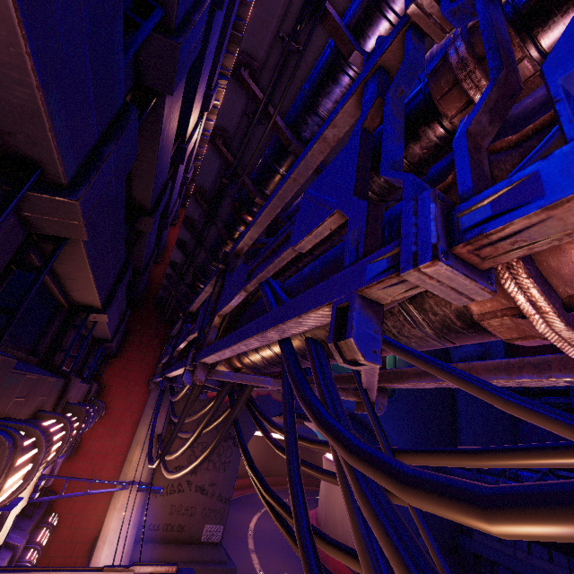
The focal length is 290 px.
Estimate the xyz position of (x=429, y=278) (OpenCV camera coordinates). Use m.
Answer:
(0.54, -0.03, 1.10)

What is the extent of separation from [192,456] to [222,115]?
15.0 meters

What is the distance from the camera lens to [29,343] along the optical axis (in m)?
5.46

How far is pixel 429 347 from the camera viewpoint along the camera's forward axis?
2.43 m

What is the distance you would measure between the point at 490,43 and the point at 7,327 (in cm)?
469

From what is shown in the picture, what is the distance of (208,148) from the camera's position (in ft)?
20.5

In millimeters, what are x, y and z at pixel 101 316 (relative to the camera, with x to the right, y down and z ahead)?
(-4603, 724, 7133)

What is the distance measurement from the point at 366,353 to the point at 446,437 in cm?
2692

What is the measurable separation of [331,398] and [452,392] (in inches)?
1063

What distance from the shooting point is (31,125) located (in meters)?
2.17

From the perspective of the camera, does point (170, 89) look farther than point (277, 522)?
Yes

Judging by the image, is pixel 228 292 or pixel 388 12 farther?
pixel 228 292

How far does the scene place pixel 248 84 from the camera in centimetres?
454

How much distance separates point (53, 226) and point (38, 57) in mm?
1970

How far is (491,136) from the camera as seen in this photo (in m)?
1.28

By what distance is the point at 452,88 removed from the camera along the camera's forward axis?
7.19 feet

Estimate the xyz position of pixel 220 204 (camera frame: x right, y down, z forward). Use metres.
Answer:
(-1.72, -2.14, 7.39)

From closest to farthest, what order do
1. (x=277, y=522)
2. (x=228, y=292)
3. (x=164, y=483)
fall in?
(x=277, y=522) < (x=228, y=292) < (x=164, y=483)

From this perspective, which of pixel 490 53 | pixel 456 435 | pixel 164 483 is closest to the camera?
pixel 490 53

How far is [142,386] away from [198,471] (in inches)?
213

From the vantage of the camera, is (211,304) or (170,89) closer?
(170,89)

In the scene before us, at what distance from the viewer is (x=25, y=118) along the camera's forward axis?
6.95 feet

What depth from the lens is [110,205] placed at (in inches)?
174
